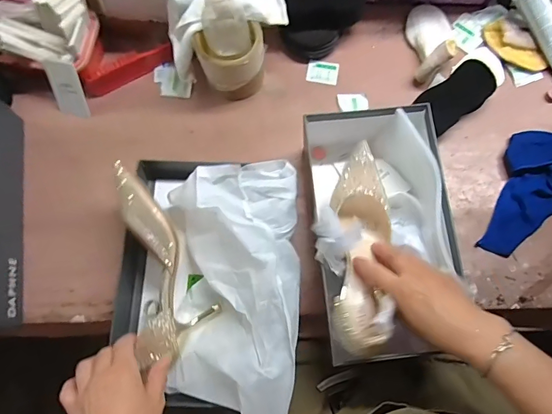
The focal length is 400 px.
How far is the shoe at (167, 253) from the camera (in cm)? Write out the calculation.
Edges: (121, 162), (145, 374)
Actual size across the line of sight: about 25.9 cm
Size in the image = sqrt((145 - 121)^2 + (374 - 162)^2) = 213 px
Distance from the camera = focal length * actual size / size in the image = 400 * 25.9 / 213 = 48.6 cm
